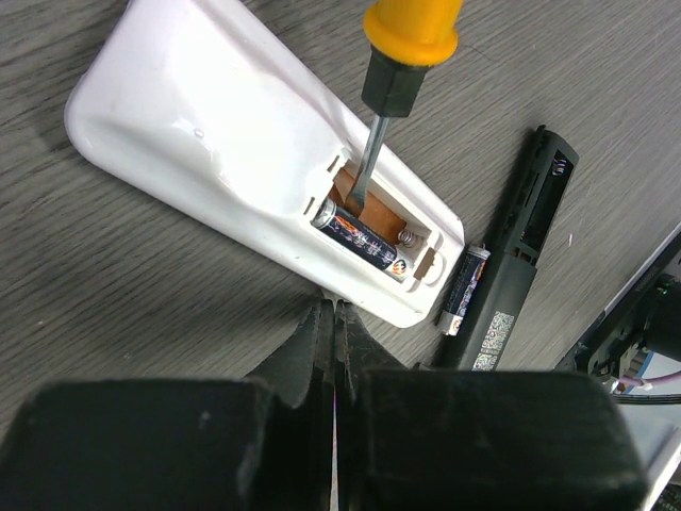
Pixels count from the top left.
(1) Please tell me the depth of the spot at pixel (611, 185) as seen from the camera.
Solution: Relative to the camera, the spot at pixel (611, 185) sits at a depth of 267 millimeters.
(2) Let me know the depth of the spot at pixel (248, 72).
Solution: Looking through the camera, the spot at pixel (248, 72) is about 98 millimeters away.
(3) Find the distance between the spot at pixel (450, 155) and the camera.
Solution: From the viewpoint of this photo, the spot at pixel (450, 155) is 171 millimeters away.
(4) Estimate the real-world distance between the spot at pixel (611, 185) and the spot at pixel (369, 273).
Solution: As the crow flies, the spot at pixel (611, 185) to the spot at pixel (369, 273) is 217 millimeters.
